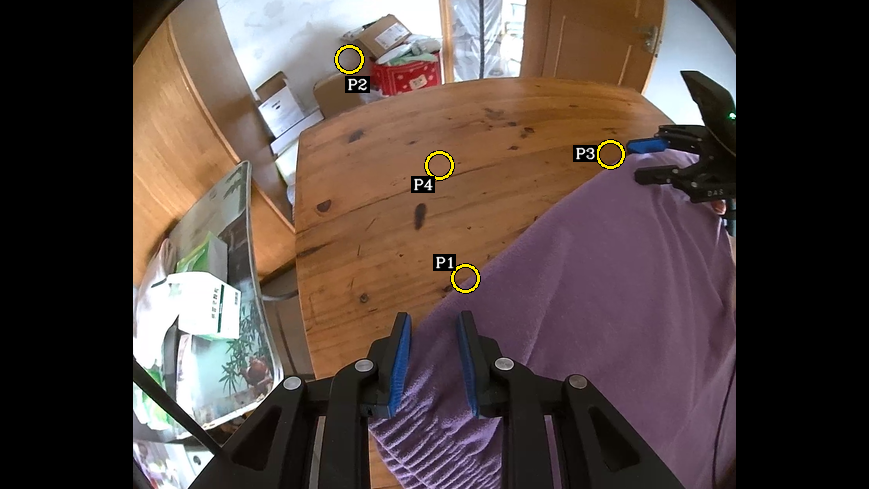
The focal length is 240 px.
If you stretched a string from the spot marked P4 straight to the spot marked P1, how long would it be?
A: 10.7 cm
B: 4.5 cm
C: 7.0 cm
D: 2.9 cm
A
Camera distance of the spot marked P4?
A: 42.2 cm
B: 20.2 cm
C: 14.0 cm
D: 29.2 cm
B
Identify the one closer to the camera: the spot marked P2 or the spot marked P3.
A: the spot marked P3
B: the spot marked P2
A
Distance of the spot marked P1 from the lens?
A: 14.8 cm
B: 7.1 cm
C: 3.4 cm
A
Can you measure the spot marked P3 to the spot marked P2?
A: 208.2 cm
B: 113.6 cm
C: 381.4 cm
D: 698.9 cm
B
